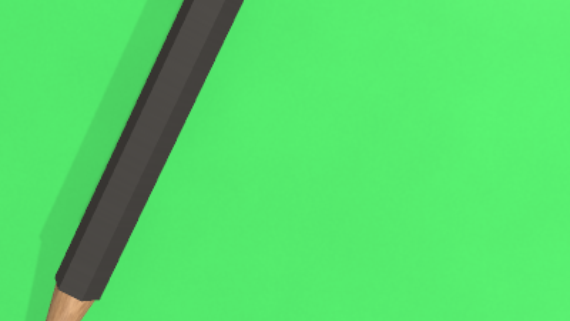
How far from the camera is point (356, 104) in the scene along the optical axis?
0.500 ft

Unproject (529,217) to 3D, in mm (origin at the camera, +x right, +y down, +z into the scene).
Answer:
(47, 11, 153)

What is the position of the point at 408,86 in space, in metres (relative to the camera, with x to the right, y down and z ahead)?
(0.024, -0.014, 0.151)

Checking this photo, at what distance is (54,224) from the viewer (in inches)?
6.30

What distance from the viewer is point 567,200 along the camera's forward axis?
0.500 feet

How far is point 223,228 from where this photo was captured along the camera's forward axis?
0.158 metres

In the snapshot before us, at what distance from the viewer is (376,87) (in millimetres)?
152

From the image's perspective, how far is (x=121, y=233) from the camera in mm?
152

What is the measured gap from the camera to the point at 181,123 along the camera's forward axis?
0.149 m

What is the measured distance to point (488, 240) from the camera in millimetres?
155
